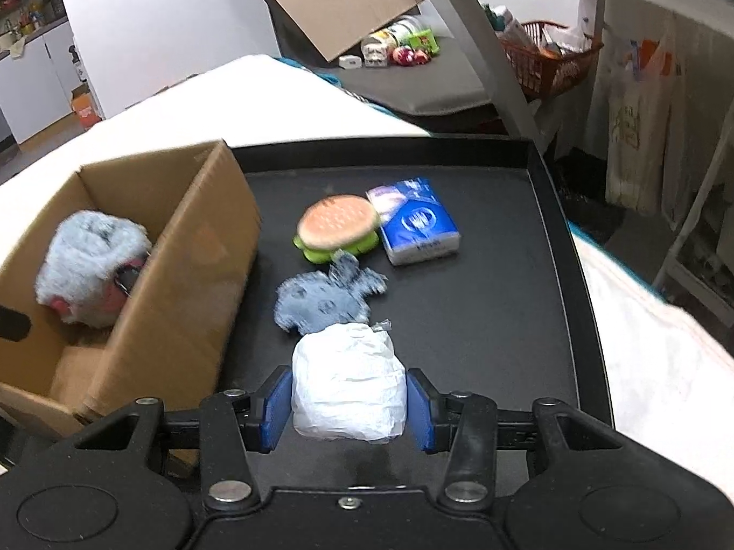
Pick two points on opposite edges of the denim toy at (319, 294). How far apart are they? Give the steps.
Physical size ~ 7.6 cm
Endpoints: (274, 303), (386, 281)
Size in the image = sqrt((386 - 274)**2 + (303 - 281)**2) = 114 px
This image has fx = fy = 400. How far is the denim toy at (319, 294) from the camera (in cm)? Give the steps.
Depth = focal length * physical size / size in the image = 400 * 7.6 / 114 = 26.7 cm
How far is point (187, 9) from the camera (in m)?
1.264
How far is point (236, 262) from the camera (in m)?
0.252
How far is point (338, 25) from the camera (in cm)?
70.7
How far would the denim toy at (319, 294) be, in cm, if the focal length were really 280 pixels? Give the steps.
Depth = focal length * physical size / size in the image = 280 * 7.6 / 114 = 18.7 cm
